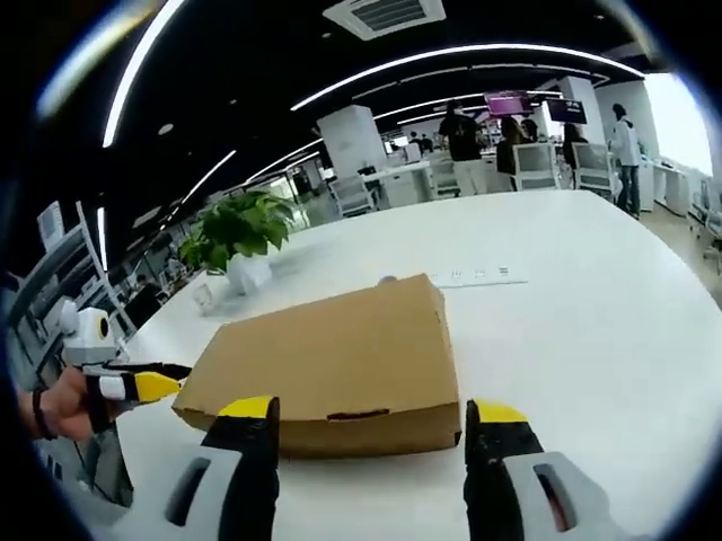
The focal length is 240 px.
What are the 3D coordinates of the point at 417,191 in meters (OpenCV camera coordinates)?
(0.603, -1.296, 2.895)

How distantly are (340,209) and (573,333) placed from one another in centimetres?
337.2

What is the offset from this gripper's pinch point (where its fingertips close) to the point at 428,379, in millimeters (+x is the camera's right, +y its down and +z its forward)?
(24, 1, 12)

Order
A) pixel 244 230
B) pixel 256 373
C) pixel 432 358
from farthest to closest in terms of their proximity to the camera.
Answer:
pixel 244 230
pixel 256 373
pixel 432 358

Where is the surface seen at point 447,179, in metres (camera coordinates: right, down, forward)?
(0.943, -1.380, 2.655)

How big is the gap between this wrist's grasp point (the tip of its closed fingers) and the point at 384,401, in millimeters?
16

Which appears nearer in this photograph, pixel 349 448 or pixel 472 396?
pixel 349 448

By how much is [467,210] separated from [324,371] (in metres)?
0.680

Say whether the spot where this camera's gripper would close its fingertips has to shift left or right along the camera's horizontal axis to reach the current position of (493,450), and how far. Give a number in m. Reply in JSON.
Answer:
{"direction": "right", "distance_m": 0.030}

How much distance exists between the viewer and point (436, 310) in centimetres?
19.5

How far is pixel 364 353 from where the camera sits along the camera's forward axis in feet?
0.578

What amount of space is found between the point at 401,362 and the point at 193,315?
0.865 meters

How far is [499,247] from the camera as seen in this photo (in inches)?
16.82

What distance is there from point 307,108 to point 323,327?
547.5 cm

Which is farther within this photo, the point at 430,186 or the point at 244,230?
the point at 430,186

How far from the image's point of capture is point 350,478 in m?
0.165

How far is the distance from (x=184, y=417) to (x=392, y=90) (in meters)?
6.458

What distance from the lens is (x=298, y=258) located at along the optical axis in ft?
2.576

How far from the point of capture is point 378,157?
496.2 centimetres

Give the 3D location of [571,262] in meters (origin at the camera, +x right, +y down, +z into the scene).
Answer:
(0.346, -0.049, 0.306)

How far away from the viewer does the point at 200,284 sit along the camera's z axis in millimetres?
1124

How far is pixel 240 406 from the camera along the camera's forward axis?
3.46 inches

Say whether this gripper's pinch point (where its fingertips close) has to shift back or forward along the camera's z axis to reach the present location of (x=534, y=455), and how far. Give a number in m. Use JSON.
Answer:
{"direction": "back", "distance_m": 0.079}

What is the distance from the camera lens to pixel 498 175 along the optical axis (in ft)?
7.279

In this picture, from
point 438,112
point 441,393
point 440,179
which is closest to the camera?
point 441,393

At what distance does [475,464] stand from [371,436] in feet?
0.334

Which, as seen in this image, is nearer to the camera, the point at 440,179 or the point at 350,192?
the point at 440,179
